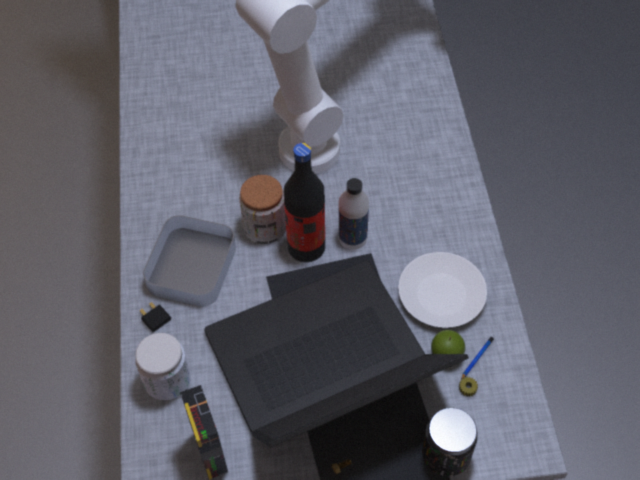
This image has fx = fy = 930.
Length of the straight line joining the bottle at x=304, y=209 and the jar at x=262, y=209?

0.11 meters

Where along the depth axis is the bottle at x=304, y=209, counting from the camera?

1.69 meters

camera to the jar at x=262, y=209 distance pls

1.76 meters

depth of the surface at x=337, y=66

2.13 meters

